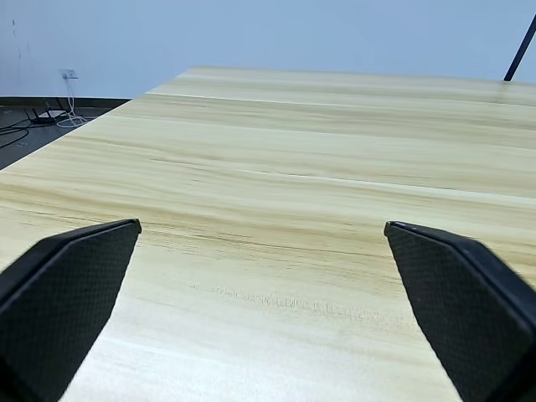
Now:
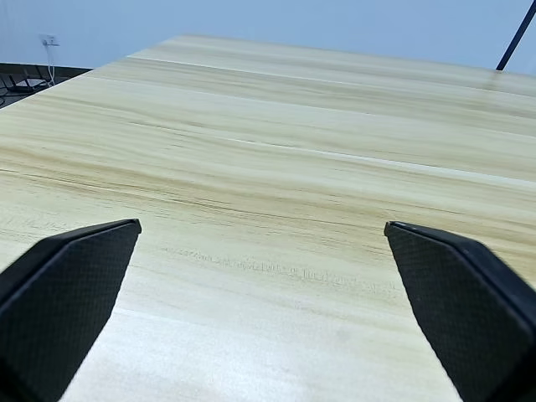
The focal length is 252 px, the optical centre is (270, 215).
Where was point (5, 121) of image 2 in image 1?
[38, 163]
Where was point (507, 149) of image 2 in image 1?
[520, 166]
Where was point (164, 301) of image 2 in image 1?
[195, 340]
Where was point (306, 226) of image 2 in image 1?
[325, 258]
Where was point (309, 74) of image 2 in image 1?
[317, 99]
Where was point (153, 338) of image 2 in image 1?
[187, 378]
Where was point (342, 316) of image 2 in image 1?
[366, 351]
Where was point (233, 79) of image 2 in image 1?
[245, 109]
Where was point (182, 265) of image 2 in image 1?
[209, 302]
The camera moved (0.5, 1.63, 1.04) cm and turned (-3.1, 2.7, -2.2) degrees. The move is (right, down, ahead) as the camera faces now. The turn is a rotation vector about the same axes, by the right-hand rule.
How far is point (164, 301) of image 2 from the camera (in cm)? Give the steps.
In image 1: (195, 340)
Lens distortion: small
Without the rotation = (195, 340) rotated by (3.1, -2.7, 2.2) degrees = (179, 322)
Disparity in y = 322 - 301 = 21 px
Pixels from centre = 322 - 215 = 107 px
Depth = (focal length * move down - pixels from centre * move ahead) / disparity = (252 * 1.63 - 107 * 1.04) / 21 = (410.76 - 111.28) / 21 = 299.48 / 21 = 14.3 cm
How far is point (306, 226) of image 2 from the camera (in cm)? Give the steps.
In image 1: (325, 258)
Lens distortion: small
Without the rotation = (325, 258) rotated by (3.1, -2.7, 2.2) degrees = (311, 246)
Disparity in y = 246 - 226 = 20 px
Pixels from centre = 246 - 215 = 31 px
Depth = (focal length * move down - pixels from centre * move ahead) / disparity = (252 * 1.63 - 31 * 1.04) / 20 = (410.76 - 32.24) / 20 = 378.52 / 20 = 18.9 cm
